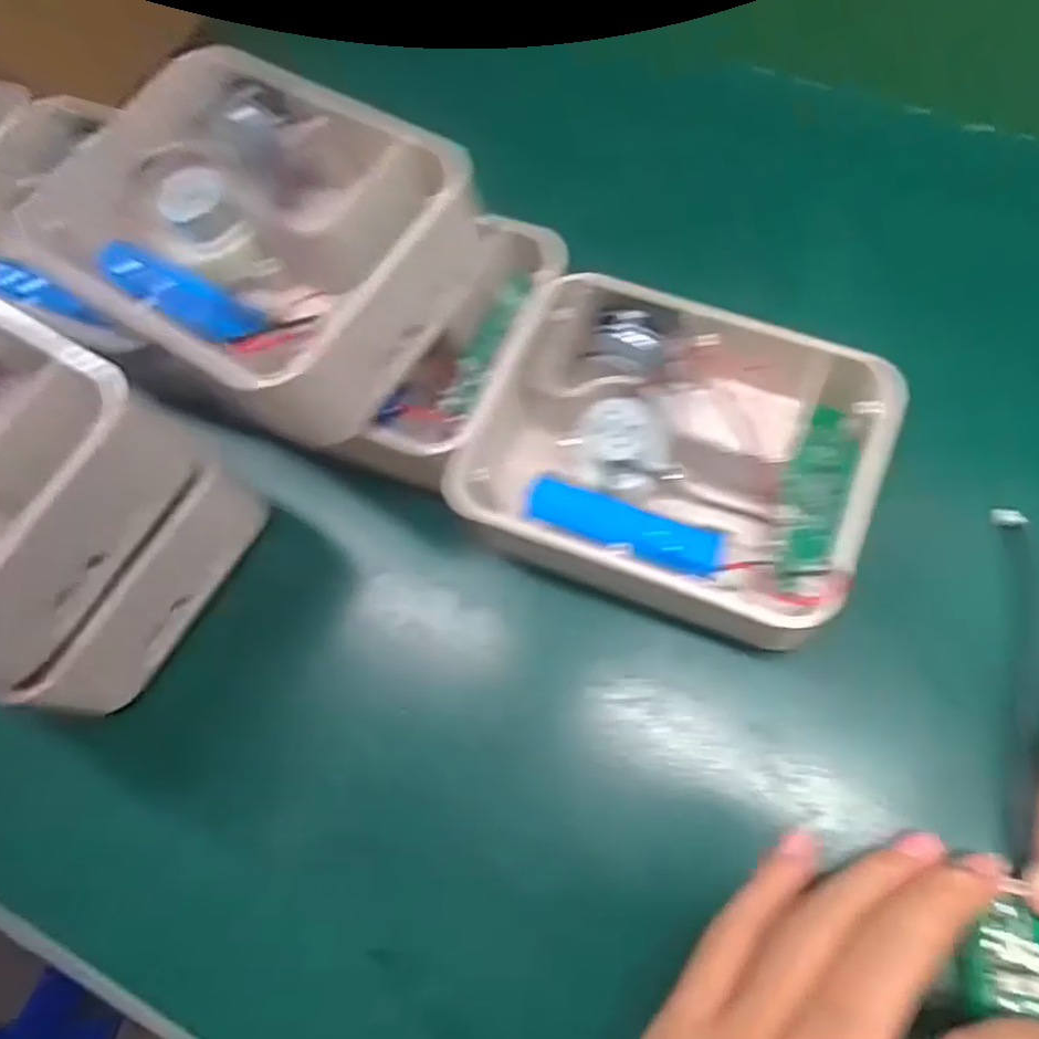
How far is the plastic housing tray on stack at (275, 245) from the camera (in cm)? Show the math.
Opposite edges: (116, 113), (428, 344)
Physical size ≈ 13.0 cm
Apparent size = √((428 − 116)² + (344 − 113)²) = 388 px
Focal length ≈ 750 px
Depth = focal length × physical size ÷ apparent size = 750 × 13.0 ÷ 388 = 25.1 cm
